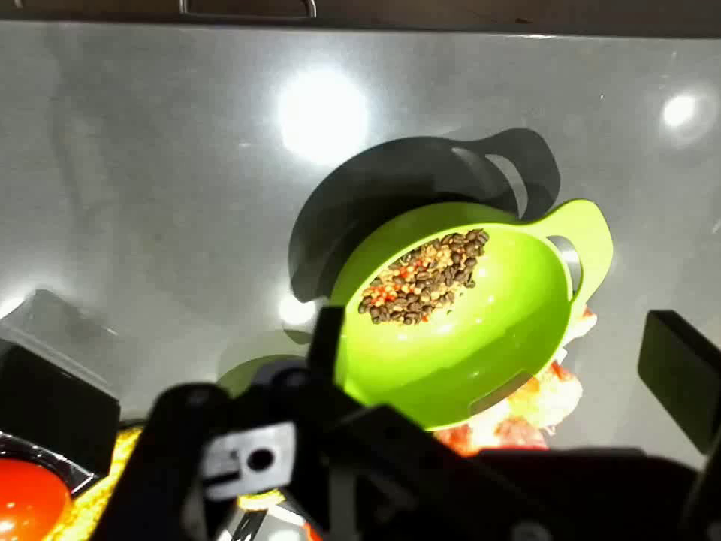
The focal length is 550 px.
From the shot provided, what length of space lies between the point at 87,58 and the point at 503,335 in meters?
0.36

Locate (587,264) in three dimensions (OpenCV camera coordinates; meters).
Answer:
(0.165, -0.005, 0.390)

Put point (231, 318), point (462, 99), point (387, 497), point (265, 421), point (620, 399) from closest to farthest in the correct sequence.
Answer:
point (387, 497) < point (265, 421) < point (462, 99) < point (231, 318) < point (620, 399)

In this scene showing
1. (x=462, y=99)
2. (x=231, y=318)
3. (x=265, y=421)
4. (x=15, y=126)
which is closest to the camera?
(x=265, y=421)

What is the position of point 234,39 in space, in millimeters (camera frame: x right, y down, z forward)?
(-76, -141, 343)

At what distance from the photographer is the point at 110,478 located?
442mm

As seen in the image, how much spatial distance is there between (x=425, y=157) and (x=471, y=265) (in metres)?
0.10

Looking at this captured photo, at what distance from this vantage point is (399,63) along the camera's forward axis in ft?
1.23

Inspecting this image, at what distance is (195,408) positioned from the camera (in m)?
0.10

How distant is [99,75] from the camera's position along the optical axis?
33.7 centimetres

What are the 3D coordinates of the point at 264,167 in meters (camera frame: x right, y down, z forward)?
(-0.066, -0.072, 0.390)

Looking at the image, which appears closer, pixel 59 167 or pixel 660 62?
pixel 59 167

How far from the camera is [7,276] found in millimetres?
390

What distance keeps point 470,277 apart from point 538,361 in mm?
88

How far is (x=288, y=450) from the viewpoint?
0.12m

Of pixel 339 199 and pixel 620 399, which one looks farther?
pixel 620 399

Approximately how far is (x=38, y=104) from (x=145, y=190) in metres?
0.07

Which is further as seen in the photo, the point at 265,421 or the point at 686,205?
the point at 686,205

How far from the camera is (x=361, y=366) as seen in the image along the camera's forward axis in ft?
1.51

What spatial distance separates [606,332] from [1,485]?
1.761 feet

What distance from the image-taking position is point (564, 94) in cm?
41.3

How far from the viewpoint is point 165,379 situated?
0.47 meters

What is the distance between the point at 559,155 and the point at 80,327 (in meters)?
0.39
